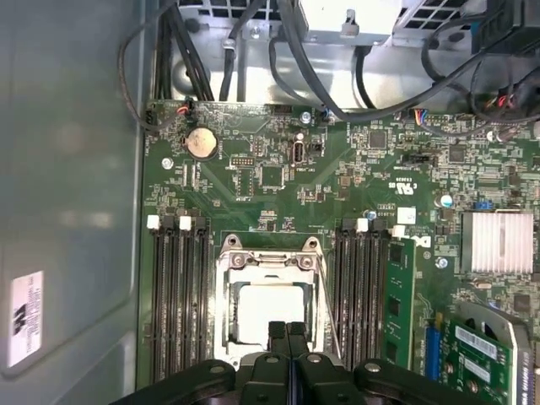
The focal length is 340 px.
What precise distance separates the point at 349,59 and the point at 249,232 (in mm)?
148

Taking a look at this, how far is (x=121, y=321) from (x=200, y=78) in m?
0.17

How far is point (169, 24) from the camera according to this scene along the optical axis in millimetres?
238

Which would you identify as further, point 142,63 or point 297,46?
point 142,63

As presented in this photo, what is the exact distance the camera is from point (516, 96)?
0.23m

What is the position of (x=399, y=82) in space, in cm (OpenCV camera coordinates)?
(9.9, -9.3, 25.1)

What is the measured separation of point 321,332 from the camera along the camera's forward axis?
9.10 inches

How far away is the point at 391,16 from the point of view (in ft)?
0.51

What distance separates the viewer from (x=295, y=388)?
0.11m

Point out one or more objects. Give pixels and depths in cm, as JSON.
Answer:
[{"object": "green module", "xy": [396, 295], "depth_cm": 21.5}, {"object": "cpu cover", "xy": [226, 295], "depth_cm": 22.7}]

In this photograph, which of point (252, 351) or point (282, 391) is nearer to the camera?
point (282, 391)

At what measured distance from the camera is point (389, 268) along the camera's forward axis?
0.733ft

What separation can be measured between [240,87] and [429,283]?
0.20 meters

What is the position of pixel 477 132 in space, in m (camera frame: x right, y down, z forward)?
(0.150, -0.053, 0.238)

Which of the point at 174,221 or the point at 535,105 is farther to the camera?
the point at 535,105

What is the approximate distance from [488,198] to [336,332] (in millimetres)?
146

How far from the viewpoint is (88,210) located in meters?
0.16

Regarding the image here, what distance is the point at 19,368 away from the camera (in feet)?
0.38
